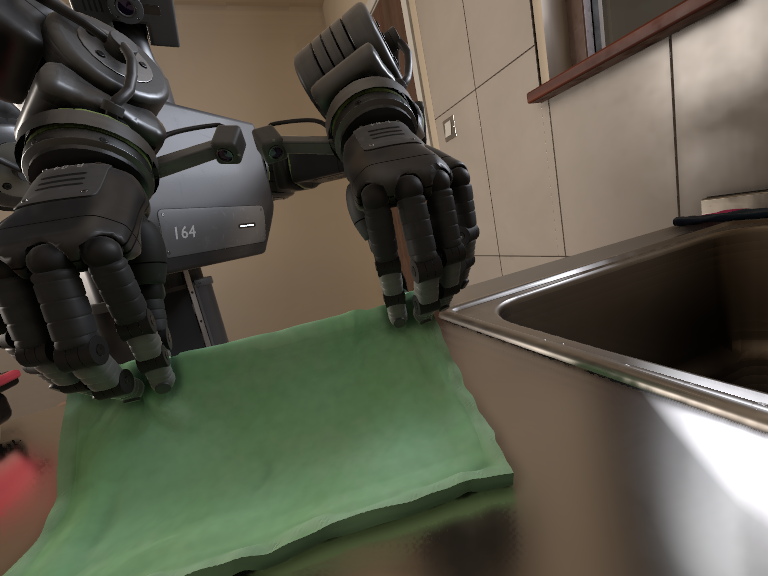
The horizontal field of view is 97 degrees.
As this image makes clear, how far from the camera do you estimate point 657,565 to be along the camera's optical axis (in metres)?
0.097

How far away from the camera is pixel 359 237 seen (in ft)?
8.753

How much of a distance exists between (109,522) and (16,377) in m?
0.263

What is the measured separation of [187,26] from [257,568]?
2.932 metres

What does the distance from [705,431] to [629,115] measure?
2.898 feet

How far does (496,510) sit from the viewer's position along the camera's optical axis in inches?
4.93

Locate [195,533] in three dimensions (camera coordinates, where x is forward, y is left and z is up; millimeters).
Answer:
(134, 74, -96)

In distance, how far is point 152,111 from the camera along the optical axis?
0.778 feet

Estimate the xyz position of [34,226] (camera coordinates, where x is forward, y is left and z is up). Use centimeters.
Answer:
(14.4, 14.8, 2.6)

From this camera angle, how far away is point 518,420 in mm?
173

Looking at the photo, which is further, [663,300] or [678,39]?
[678,39]

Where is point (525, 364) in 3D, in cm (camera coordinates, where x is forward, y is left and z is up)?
(23.0, -9.6, -5.2)

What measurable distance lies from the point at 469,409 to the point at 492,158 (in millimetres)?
1210

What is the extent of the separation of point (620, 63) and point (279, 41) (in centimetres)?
233.6

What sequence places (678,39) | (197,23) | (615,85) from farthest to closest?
(197,23), (615,85), (678,39)

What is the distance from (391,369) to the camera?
202mm

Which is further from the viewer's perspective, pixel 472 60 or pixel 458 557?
pixel 472 60

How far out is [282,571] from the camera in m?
0.119

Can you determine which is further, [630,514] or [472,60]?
[472,60]

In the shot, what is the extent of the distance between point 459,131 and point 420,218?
4.394ft

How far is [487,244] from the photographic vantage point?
1357 mm

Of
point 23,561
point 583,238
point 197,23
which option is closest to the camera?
point 23,561

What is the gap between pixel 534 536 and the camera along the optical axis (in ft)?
0.370
